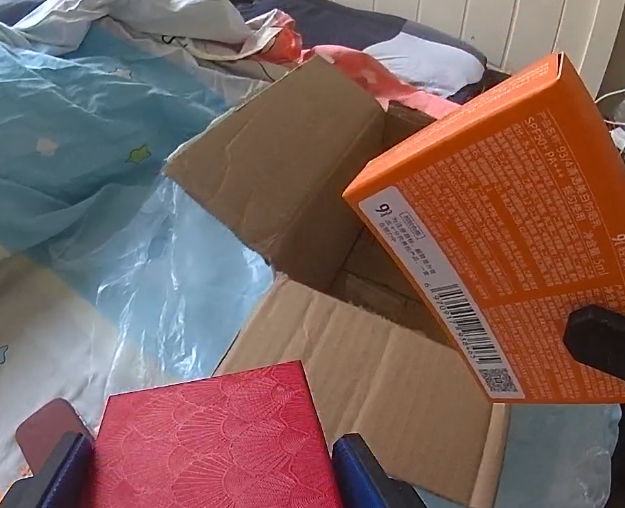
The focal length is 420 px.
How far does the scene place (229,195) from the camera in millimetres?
246

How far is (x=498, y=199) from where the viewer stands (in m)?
0.10

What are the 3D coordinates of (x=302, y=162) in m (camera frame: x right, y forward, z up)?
(-0.005, 0.291, 0.064)

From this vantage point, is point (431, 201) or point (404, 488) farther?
point (431, 201)

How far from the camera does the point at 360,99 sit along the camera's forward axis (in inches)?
14.86

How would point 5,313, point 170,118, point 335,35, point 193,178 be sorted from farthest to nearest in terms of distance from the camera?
point 335,35
point 170,118
point 5,313
point 193,178

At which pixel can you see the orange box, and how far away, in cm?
[515, 231], 9.9 cm

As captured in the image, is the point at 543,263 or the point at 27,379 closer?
the point at 543,263

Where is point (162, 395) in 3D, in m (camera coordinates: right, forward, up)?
(-0.045, 0.116, -0.042)

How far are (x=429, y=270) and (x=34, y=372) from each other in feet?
1.20

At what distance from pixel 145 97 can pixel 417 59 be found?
24.70 inches

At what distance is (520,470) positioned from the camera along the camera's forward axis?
0.32m

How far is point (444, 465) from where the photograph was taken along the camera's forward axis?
160 millimetres

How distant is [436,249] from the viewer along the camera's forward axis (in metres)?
0.12

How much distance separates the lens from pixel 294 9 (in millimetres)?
957

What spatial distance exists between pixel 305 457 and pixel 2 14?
742 mm

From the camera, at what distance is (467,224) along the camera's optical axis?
107 millimetres

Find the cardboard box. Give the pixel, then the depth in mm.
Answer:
(296,190), 276 mm
